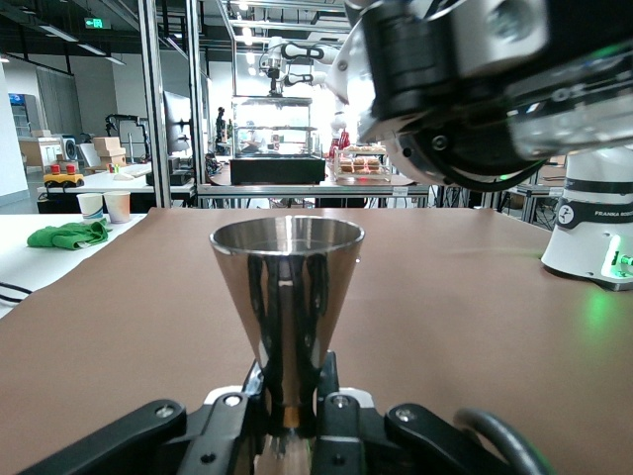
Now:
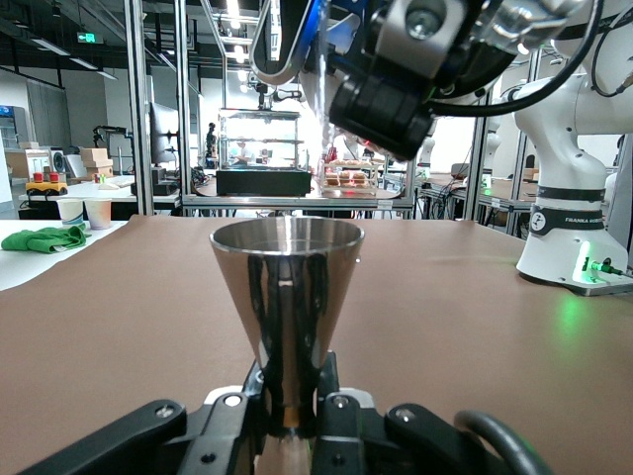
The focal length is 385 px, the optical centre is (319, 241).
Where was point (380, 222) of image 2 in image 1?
[395, 211]
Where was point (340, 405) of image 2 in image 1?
on the gripper
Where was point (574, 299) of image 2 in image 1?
[602, 294]
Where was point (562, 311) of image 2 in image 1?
[589, 306]
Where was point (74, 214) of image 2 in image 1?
[94, 208]
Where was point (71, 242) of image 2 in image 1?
[94, 238]
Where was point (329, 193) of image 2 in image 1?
[343, 180]
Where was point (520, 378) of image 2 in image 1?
[554, 382]
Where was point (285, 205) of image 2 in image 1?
[298, 193]
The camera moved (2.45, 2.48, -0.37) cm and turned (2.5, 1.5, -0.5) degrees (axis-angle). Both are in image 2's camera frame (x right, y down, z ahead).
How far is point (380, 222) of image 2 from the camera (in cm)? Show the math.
Match in image 1: (395, 211)
Lens distortion: small
Corrected for the turn = (395, 211) rotated by (-2.5, -1.5, 0.5) degrees = (385, 229)
Parallax in y = 229 − 222 = 7 px, too small to triangulate
Depth by eye ≈ 136.1 cm
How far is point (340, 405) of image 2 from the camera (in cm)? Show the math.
Match in image 1: it moves with the camera, so can't triangulate
Depth by eye ≈ 11.7 cm
